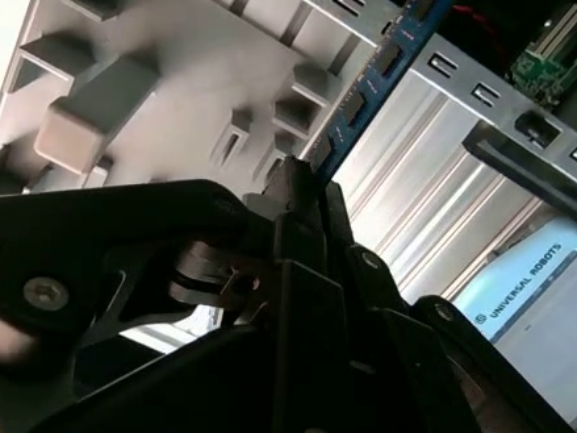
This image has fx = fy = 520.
[request] depth of pixel x=476, y=229
Report lengths in centimetres. A rough figure will do. Digits only.
[reply] 44
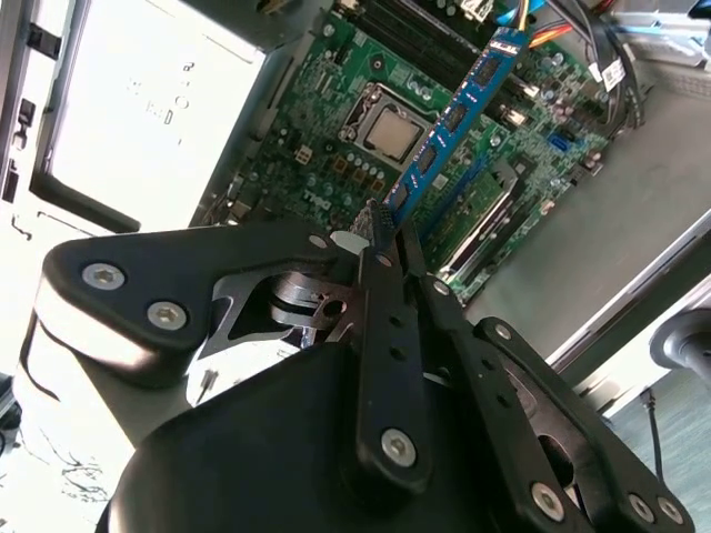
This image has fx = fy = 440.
[request] depth of pixel x=627, y=374
Report lengths in centimetres. A rough figure will do. Digits only.
[reply] 50
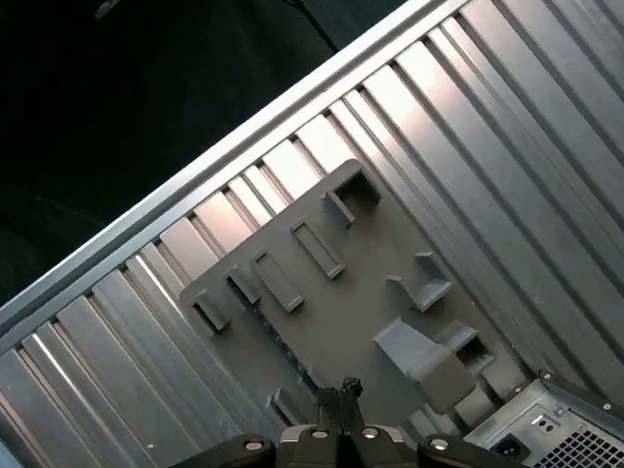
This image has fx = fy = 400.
[request] depth of pixel x=595, y=328
Report lengths in centimetres. A rough figure will do. Digits only.
[reply] 37
